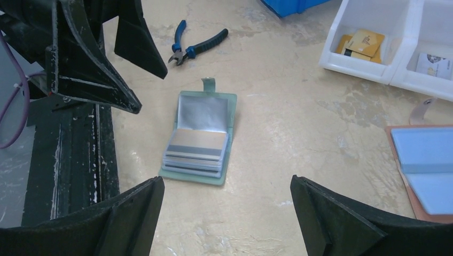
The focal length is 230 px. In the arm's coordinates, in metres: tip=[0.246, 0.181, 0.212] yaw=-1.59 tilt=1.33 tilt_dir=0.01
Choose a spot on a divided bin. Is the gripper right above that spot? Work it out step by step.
Divided bin: pixel (414, 23)
Going straight down, the gripper lands at: (241, 240)
Error right in the picture: about 0.302 m
Error up in the picture: about 0.305 m
Picture right, in the arm's axes = (cos(yaw), sin(yaw)) = (cos(-1.59), sin(-1.59)) = (-0.019, -1.000)
Picture up, in the arm's axes = (-sin(yaw), cos(yaw)) = (1.000, -0.019)
Move = error right * picture right + error up * picture up = 0.302 * (-0.019, -1.000) + 0.305 * (1.000, -0.019) = (0.299, -0.308) m
New position = tip + move = (0.246, 0.181) + (0.299, -0.308) = (0.545, -0.127) m
Distance to move = sqrt(0.299^2 + (-0.308)^2) = 0.429 m
Lined up (within 0.02 m)? 0.429 >= 0.02, so no
